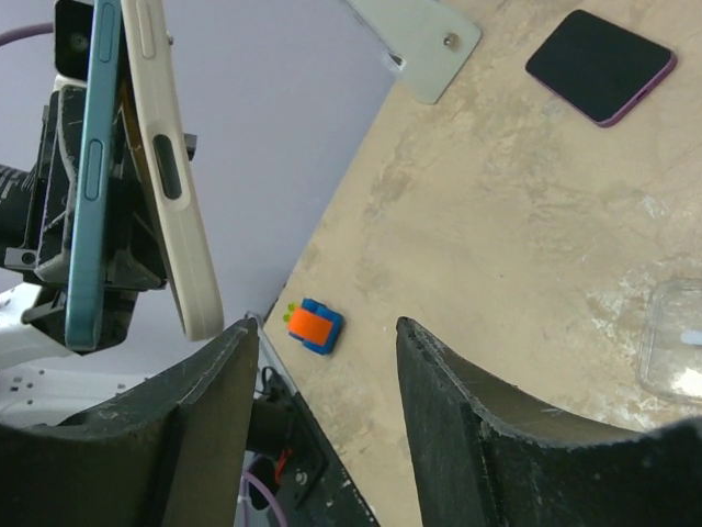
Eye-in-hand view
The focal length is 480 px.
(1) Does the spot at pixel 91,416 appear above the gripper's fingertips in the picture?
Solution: no
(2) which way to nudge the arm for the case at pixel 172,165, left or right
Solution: left
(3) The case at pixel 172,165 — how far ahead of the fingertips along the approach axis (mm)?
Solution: 36 mm
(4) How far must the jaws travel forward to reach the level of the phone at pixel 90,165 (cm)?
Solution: 3.1 cm
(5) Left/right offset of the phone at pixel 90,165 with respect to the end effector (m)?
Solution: left: 0.065 m
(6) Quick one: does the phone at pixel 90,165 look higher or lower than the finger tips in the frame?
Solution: higher
